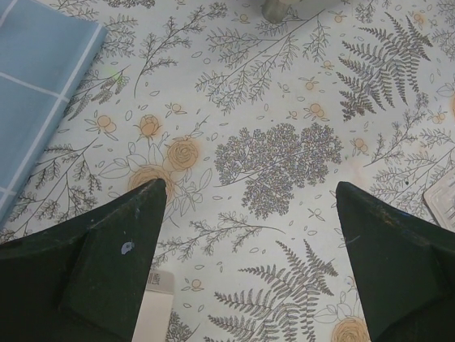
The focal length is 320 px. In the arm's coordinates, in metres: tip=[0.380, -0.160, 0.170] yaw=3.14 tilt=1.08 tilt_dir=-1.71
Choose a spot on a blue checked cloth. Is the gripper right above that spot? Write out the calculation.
Blue checked cloth: pixel (40, 74)
Going straight down, the gripper lands at: (211, 199)
Gap right in the image ≈ -0.148 m
Gap up in the image ≈ 0.102 m
Image right, in the arm's axes = (cos(yaw), sin(yaw)) = (cos(3.14), sin(3.14)) = (-1.000, 0.002)
Image up, in the arm's axes = (-sin(yaw), cos(yaw)) = (-0.002, -1.000)
Move = gap right * image right + gap up * image up = -0.148 * (-1.000, 0.002) + 0.102 * (-0.002, -1.000) = (0.148, -0.102) m
New position = tip + move = (0.380, -0.160) + (0.148, -0.102) = (0.528, -0.262) m
Distance to move = sqrt(0.148^2 + (-0.102)^2) = 0.180 m
Lined up (within 0.02 m)? 0.180 >= 0.02, so no
